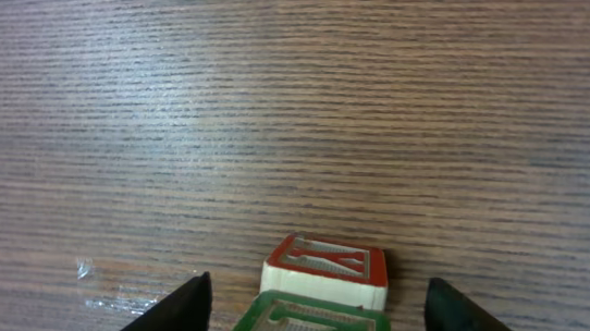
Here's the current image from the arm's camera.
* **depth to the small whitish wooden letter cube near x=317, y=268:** 3.5 inches
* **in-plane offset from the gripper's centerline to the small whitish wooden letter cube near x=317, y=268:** right: 0.0 inches; up: 0.4 inches
